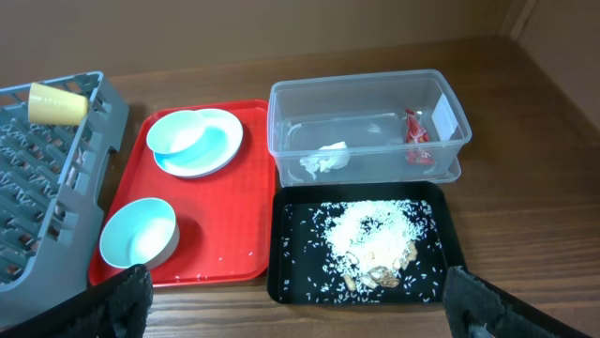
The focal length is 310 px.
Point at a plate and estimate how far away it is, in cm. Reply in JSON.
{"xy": [219, 142], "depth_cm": 61.0}
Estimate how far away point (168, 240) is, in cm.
46.1
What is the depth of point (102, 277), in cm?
47.7
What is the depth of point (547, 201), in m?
0.49
